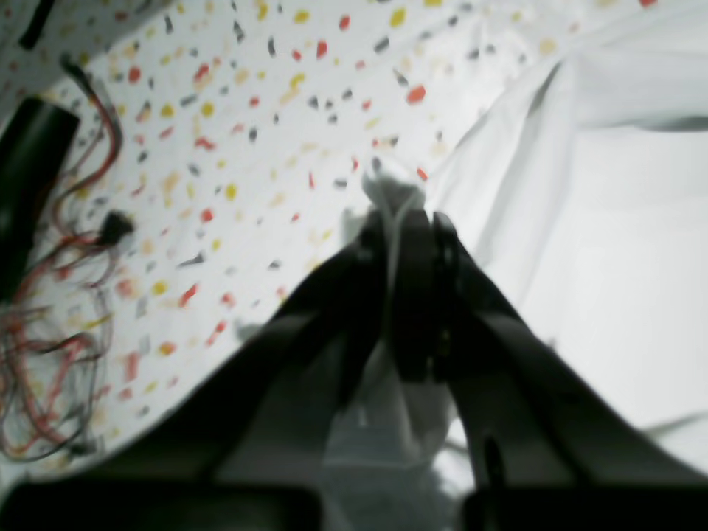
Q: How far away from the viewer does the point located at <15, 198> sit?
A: 37.2 centimetres.
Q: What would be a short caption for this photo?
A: Black gripper holding white cloth
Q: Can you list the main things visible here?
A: A white cloth, a black gripper, a black object at the left, tangled thin wires or cords, and a speckled surface.
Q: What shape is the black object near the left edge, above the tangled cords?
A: It is long and roughly cylindrical or bar-shaped.
